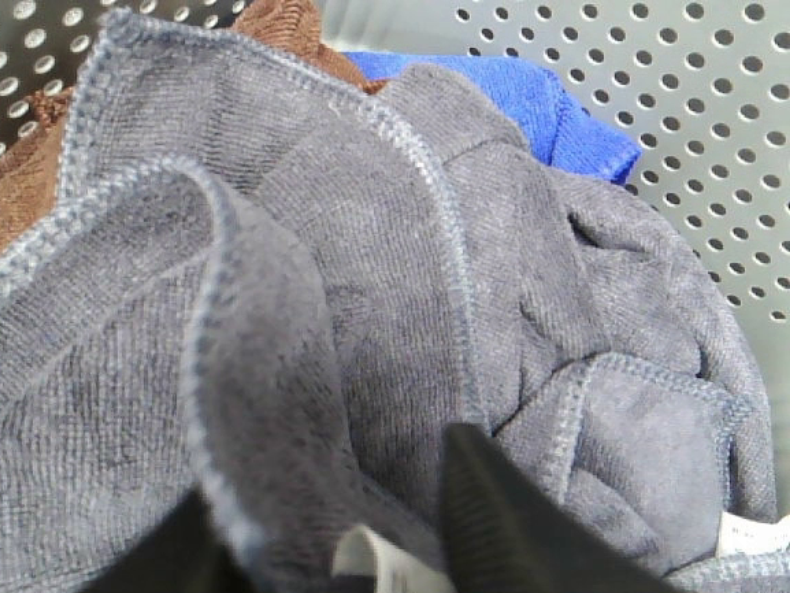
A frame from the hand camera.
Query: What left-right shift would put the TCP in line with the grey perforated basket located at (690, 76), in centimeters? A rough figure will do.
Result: 10 cm right
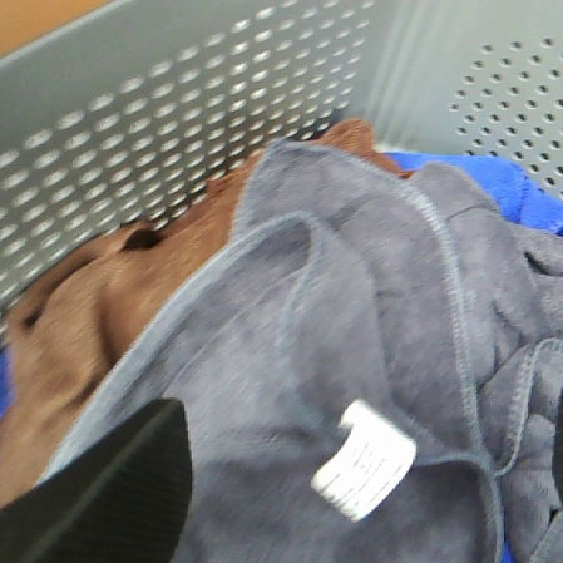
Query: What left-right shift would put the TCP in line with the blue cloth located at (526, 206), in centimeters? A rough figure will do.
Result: 8 cm right
